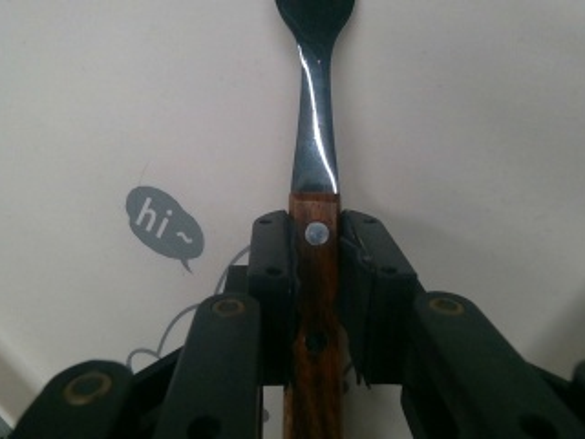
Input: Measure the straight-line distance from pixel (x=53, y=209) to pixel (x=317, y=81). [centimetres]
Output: 10 cm.
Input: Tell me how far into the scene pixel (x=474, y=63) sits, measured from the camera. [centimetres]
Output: 11 cm.
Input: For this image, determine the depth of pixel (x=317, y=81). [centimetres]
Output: 12 cm.
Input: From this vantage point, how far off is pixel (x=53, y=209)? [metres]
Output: 0.14 m.
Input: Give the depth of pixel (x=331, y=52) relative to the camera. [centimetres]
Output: 12 cm.
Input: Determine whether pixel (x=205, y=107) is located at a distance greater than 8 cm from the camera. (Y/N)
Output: Y.
